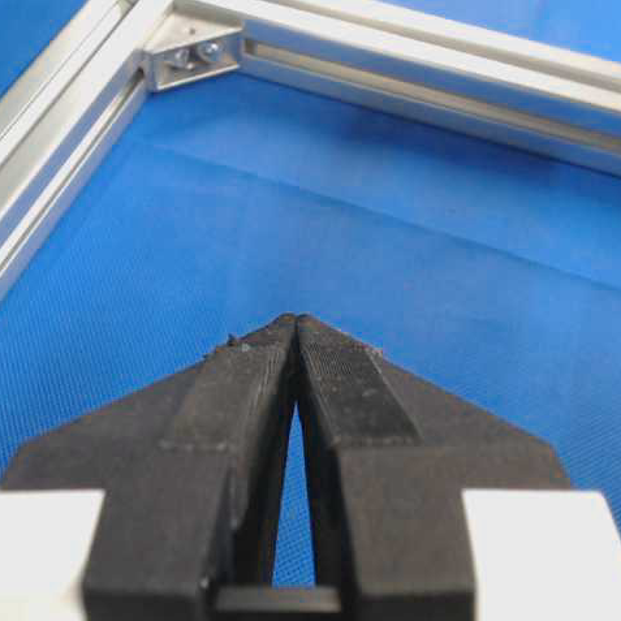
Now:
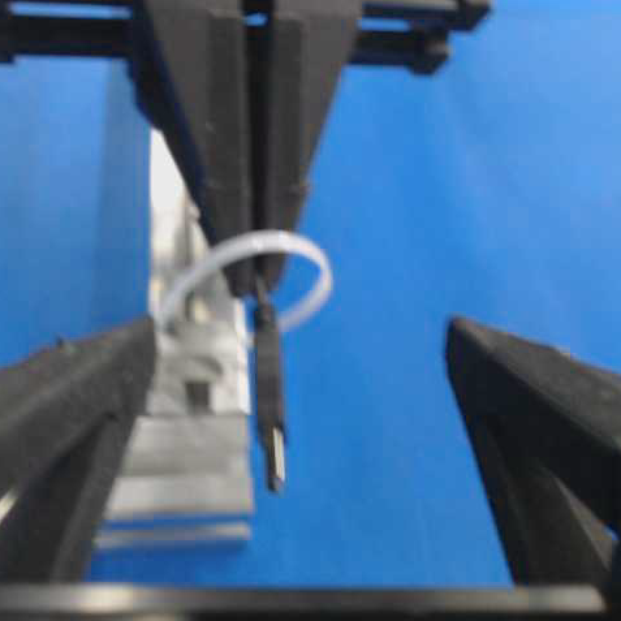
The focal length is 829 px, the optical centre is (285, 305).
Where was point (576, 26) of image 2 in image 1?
out of view
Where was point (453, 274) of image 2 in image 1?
out of view
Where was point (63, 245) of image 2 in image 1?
out of view
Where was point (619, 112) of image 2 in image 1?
out of view
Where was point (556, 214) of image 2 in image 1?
out of view
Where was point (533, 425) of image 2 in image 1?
on the gripper
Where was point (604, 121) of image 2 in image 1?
out of view
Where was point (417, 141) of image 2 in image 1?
out of view
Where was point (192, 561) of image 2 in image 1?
out of view
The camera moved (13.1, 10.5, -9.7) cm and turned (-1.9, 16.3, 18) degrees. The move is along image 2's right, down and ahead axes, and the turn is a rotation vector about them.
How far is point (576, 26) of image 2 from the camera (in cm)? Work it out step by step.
Same point in image 1: out of view, so can't triangulate
Estimated depth ≈ 42.5 cm
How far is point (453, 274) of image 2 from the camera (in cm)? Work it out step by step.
Same point in image 1: out of view, so can't triangulate
Estimated depth ≈ 31.8 cm
